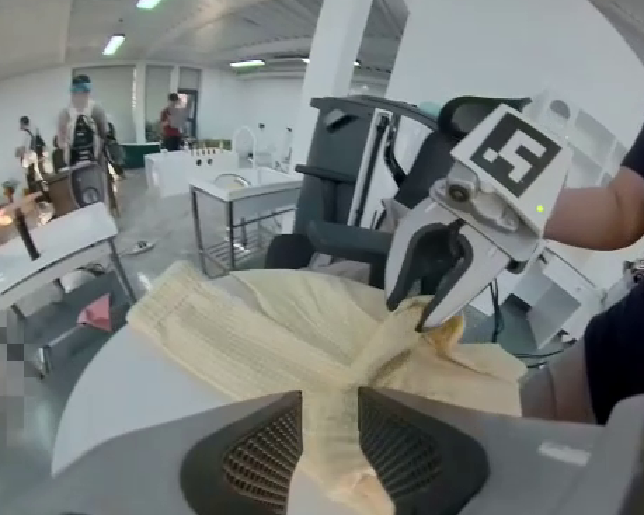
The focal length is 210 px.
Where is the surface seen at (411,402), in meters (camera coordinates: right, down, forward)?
(0.040, 0.063, 0.076)

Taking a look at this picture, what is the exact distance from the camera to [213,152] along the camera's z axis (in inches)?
128.07

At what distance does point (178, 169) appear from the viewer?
287.1 cm

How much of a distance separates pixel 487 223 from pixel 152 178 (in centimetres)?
407.0

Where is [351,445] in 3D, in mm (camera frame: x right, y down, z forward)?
(25, 153, 133)

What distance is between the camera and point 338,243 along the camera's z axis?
1.007 ft

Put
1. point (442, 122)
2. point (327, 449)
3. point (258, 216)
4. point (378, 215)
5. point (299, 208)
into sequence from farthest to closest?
point (258, 216) > point (299, 208) > point (378, 215) > point (442, 122) > point (327, 449)

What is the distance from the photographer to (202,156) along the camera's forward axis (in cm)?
310.0

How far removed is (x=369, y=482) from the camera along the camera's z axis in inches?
4.25

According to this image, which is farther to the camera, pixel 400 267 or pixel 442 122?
pixel 442 122

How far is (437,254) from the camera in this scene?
8.50 inches

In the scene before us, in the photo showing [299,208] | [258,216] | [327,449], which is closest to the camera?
[327,449]

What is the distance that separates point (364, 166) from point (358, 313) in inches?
32.32

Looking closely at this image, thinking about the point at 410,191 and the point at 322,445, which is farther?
the point at 410,191

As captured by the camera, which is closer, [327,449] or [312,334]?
[327,449]

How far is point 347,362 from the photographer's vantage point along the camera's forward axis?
0.203m

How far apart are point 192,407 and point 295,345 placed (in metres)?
0.115

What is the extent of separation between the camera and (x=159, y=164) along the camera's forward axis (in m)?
2.612

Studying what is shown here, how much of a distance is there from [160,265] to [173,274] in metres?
1.846

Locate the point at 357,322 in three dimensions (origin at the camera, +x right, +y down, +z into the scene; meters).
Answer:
(0.045, 0.081, 0.257)

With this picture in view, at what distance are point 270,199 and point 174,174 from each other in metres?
2.600

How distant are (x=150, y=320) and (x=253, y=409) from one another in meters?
0.201

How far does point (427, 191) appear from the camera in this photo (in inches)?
27.25
